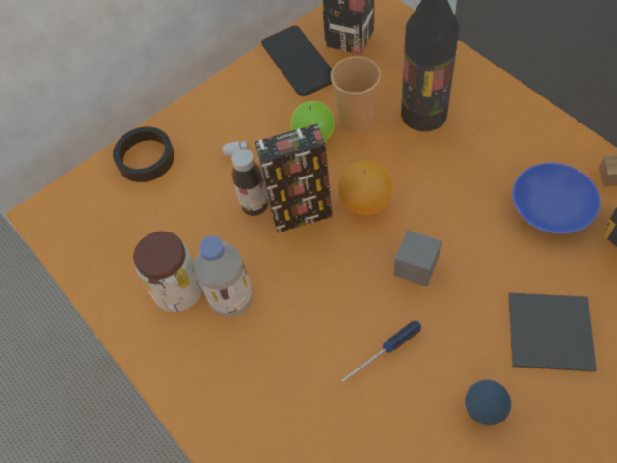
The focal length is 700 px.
I'm trying to tell which is farther from the camera, the bottle at [249, 183] or point [141, 117].
1. the bottle at [249, 183] 2. point [141, 117]
2.
Between point [397, 33] and point [596, 213], which is at greater depth?
1. point [397, 33] 2. point [596, 213]
1.
Estimate depth: the tile at [550, 332].
1. 272 mm 2. 507 mm 3. 1758 mm 4. 944 mm
4.
Please compute the straight-line distance between the tile at [550, 332] and the bottle at [249, 183].
1. 463 mm 2. 305 mm 3. 704 mm
1.
how far between the jar at [167, 271] and point [141, 117]
1. 163 mm 2. 577 mm 3. 306 mm
2.
Can you measure point [176, 264] to point [596, 213]?
1. 396 mm 2. 595 mm 3. 264 mm
2.
How far away from the viewer does the jar at [167, 271] sit?
1. 1364 mm 2. 2031 mm 3. 917 mm 4. 3024 mm
3.
depth from camera for point [552, 10]
1. 1443 mm 2. 657 mm
1.
